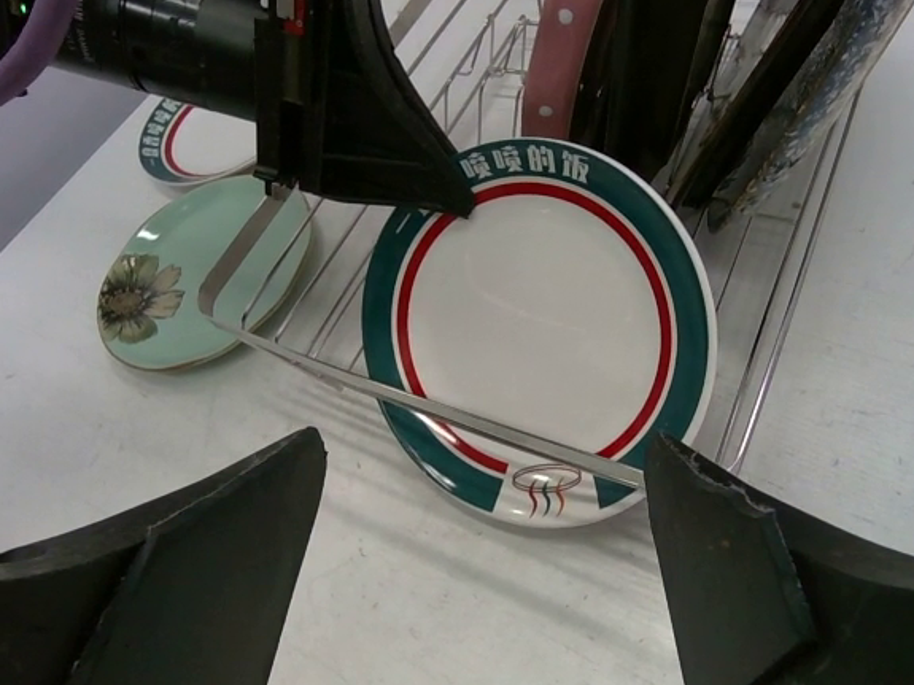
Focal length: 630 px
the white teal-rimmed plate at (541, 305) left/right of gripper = right
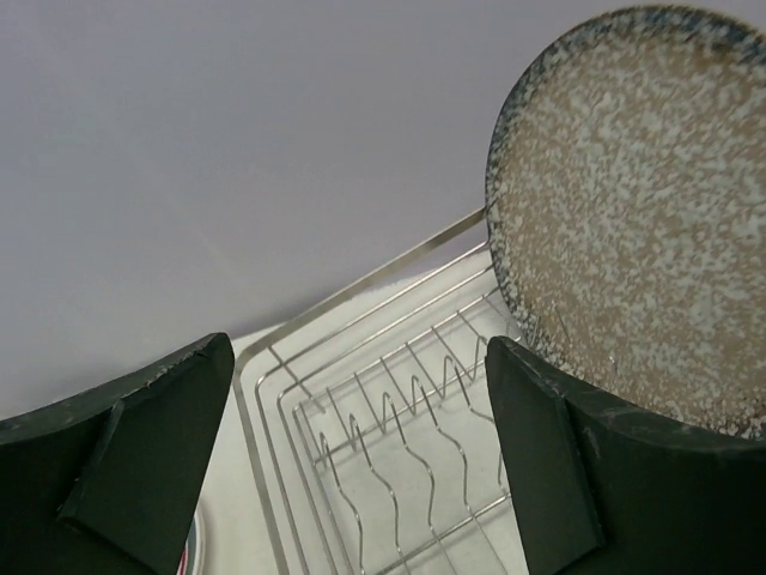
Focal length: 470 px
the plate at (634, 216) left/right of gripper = right
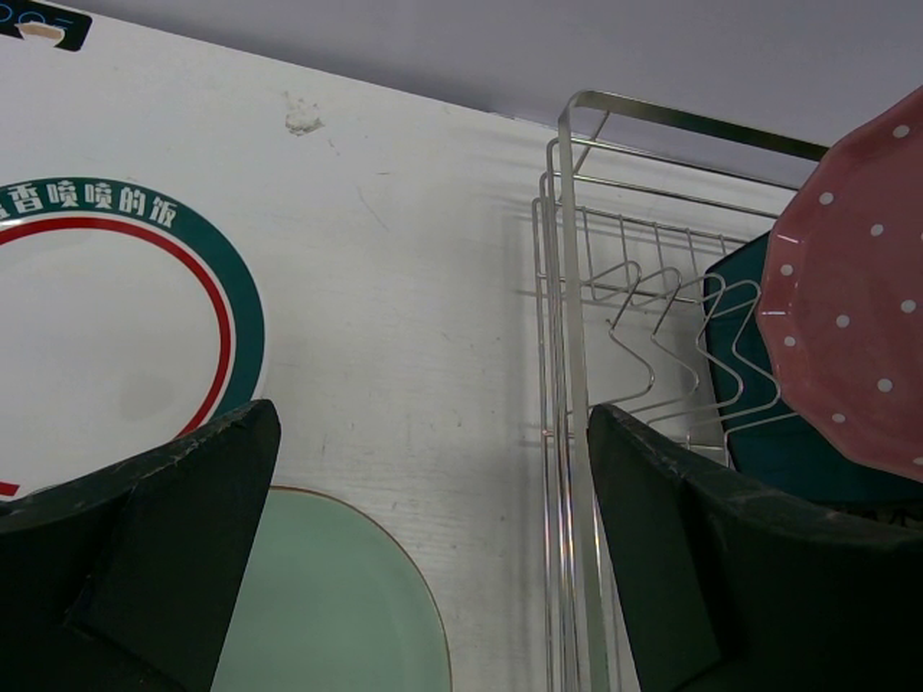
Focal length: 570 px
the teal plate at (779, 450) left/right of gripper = right
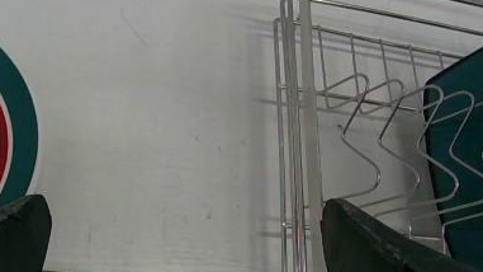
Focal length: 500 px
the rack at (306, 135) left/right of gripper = right
